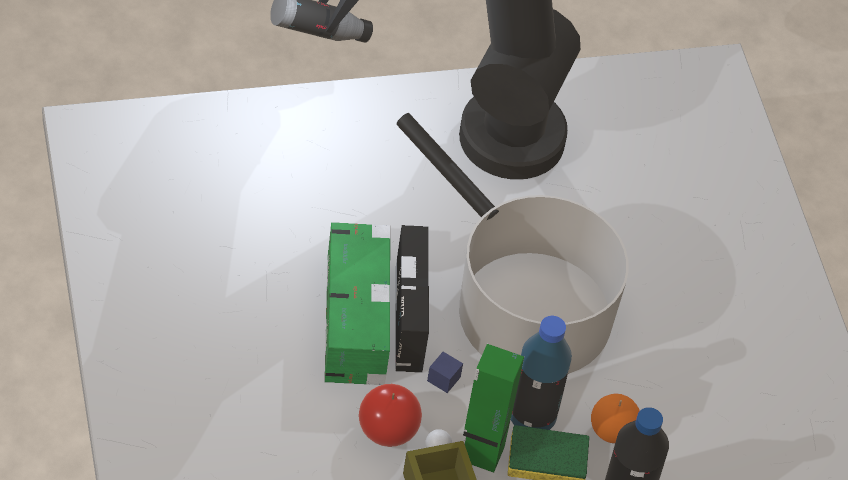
From the box located at (412, 299) to the block located at (445, 372) it is 10 centimetres.
The real-world width of the box located at (412, 299) is close to 4 centimetres.
The box located at (412, 299) lies at roughly 307 centimetres from the camera.
From one end to the other, the box located at (412, 299) is roughly 18 centimetres.
